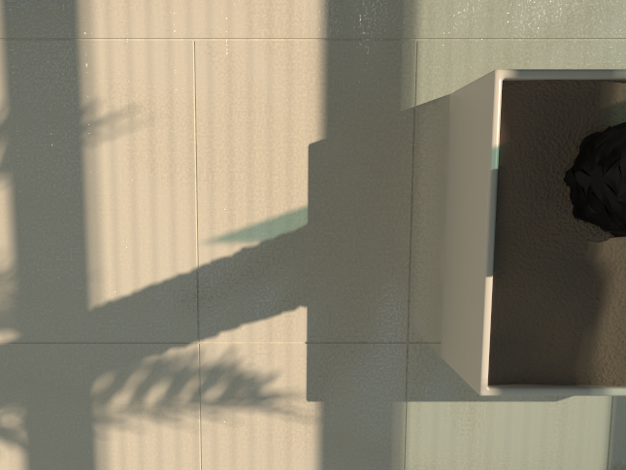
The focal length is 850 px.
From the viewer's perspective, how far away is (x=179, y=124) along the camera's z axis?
323cm

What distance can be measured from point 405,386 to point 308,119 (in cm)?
109

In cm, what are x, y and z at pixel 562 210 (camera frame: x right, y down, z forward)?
(77, -7, 270)

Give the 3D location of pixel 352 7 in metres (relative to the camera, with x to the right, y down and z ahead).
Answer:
(0.14, -0.82, 3.24)

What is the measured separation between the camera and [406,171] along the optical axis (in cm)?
328

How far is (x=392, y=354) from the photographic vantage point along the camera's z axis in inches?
131

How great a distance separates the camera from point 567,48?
329 cm

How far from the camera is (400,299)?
3.31m

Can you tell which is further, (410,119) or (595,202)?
(410,119)

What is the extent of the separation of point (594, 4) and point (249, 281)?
1620mm

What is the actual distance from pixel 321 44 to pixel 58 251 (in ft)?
4.14

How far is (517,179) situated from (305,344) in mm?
1086

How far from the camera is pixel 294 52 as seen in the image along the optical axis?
324 cm

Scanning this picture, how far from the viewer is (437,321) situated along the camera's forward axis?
3.32 meters

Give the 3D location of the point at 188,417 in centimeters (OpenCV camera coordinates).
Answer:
(-49, 72, 329)

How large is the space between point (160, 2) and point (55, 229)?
92 centimetres

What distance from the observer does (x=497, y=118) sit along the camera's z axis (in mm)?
2639

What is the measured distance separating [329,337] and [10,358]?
1.26 meters

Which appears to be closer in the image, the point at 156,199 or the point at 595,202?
the point at 595,202

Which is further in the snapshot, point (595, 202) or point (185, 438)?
point (185, 438)

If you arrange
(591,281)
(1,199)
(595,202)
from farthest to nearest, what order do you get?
(1,199) > (591,281) > (595,202)

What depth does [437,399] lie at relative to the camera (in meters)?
3.33

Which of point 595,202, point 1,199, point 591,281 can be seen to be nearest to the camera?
point 595,202
